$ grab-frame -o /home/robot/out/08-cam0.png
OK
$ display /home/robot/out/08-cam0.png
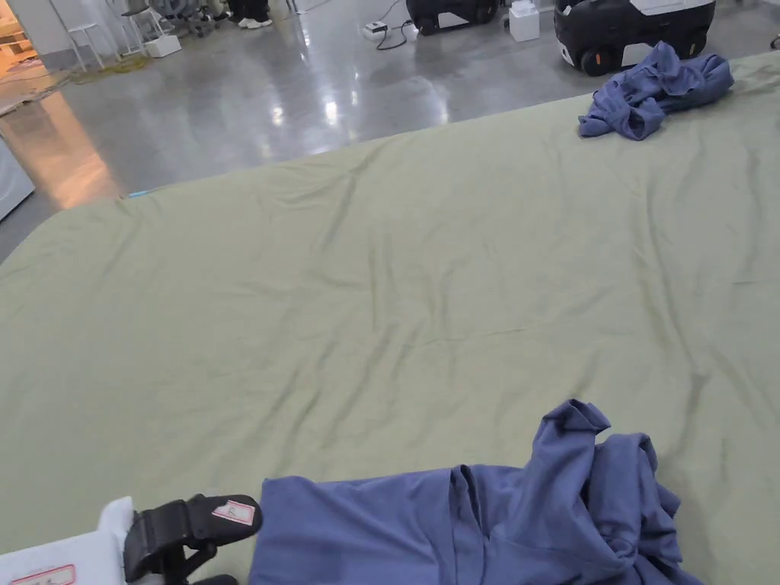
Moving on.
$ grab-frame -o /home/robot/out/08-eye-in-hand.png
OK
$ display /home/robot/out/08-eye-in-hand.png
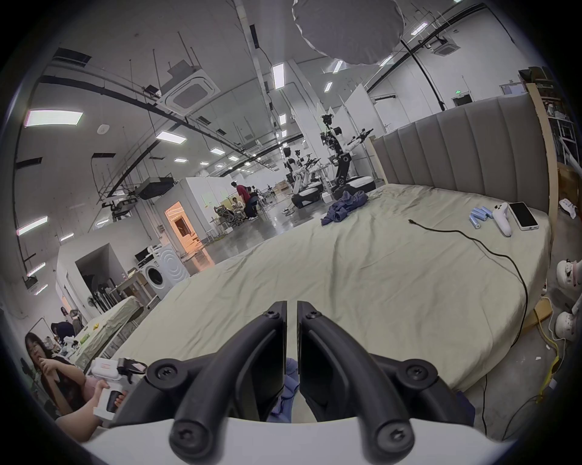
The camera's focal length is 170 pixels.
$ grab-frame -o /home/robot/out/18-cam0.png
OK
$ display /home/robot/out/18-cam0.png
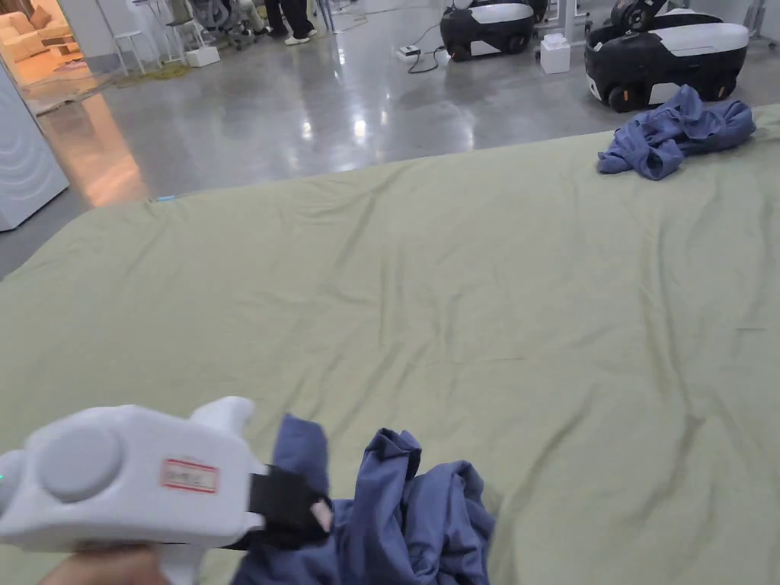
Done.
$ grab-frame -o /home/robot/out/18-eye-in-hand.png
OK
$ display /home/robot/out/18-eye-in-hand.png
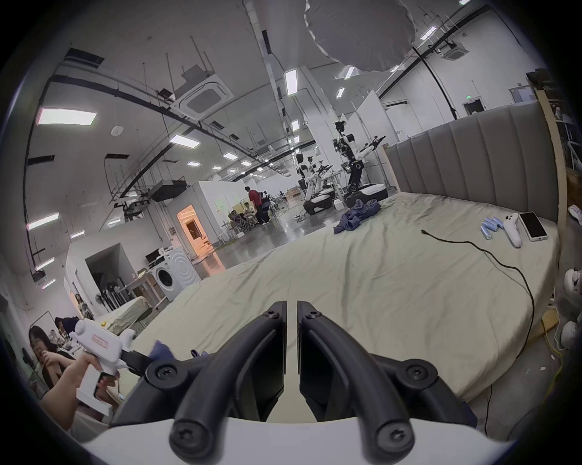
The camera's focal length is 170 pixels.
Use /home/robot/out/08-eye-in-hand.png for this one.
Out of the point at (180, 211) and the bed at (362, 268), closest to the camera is the bed at (362, 268).
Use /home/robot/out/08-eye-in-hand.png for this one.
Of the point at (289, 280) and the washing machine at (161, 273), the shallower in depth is the point at (289, 280).
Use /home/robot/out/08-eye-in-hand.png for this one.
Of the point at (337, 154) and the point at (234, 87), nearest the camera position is the point at (337, 154).
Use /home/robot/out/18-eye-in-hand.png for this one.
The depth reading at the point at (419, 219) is 61 centimetres.
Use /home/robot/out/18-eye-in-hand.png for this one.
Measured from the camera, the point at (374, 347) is 26 centimetres away.
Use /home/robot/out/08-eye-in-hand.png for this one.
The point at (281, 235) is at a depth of 119 centimetres.
